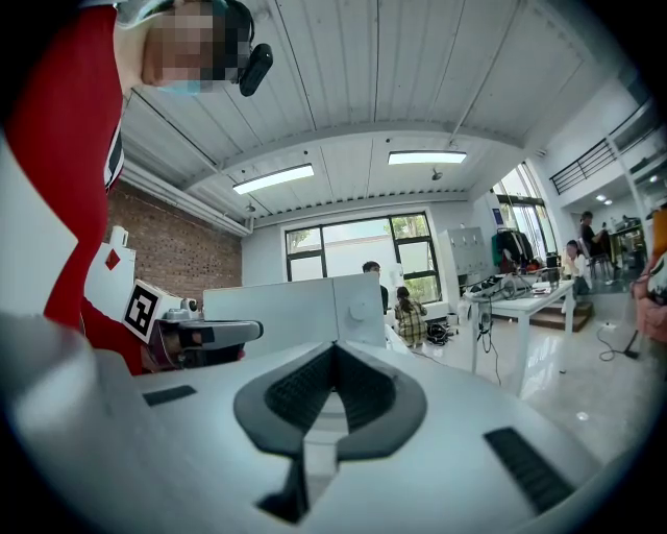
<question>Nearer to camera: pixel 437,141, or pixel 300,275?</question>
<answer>pixel 437,141</answer>
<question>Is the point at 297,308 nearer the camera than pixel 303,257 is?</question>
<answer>yes</answer>
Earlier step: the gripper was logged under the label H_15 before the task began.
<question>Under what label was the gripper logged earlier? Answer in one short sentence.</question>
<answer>The gripper was logged under the label H_15.</answer>
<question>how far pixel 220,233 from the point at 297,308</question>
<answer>3.63 m</answer>
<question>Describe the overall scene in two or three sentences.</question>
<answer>A fisheye view shows a bright indoor workspace with a white ceiling, a brick wall and large windows. A person in red stands close by on the left, and several other people are farther back near white furniture and equipment. Dark gripper jaws are at the bottom centre, in front of a pale surface.</answer>
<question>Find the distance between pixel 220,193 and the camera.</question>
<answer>2.33 m</answer>
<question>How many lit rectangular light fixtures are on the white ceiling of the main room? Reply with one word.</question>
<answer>Two</answer>
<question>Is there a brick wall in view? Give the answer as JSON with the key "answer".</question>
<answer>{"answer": "yes"}</answer>
